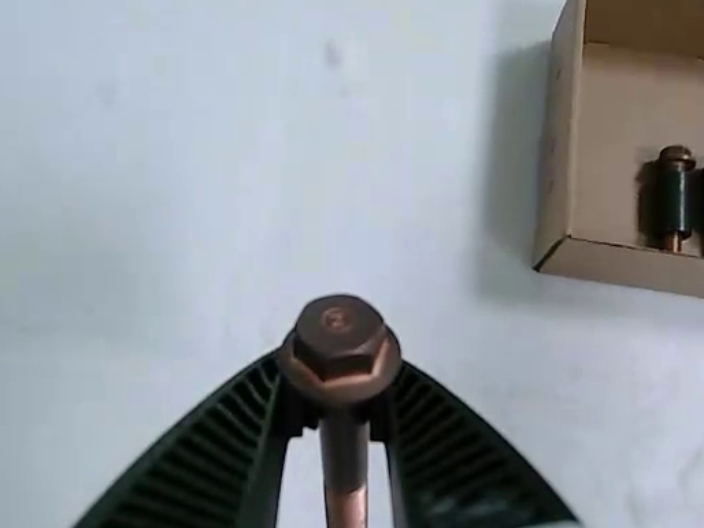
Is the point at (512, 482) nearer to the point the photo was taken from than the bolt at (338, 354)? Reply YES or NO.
YES
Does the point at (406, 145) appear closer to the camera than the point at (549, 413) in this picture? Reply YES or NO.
NO
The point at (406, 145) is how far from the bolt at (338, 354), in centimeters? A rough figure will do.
26 cm
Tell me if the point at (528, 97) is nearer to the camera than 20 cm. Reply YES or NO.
NO
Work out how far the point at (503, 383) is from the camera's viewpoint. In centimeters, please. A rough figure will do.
31 cm
